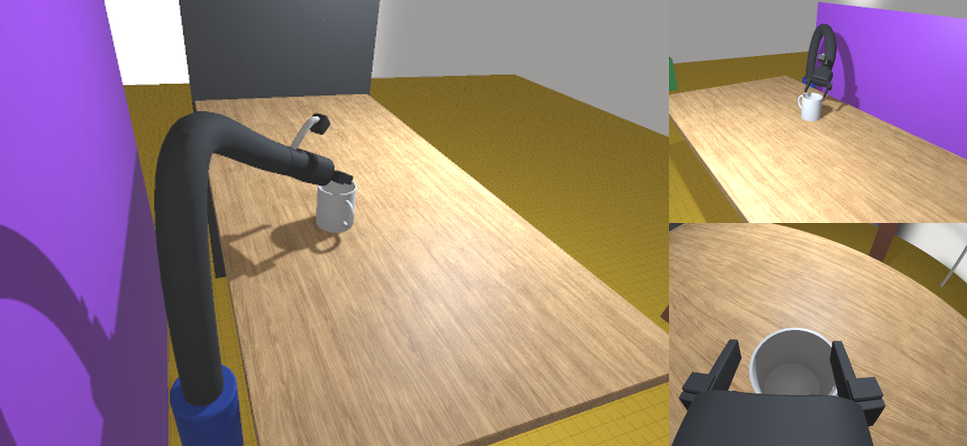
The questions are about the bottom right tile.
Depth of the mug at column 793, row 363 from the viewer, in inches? Looks like 9.7 in.
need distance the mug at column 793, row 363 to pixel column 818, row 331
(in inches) Looks like 3.1 in.
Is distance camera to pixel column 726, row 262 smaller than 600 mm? yes
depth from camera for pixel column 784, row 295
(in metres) It's roughly 0.323 m from the lens.
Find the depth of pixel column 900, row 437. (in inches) Around 8.4 in.
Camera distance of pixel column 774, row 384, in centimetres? Somewhere near 22.5 cm.
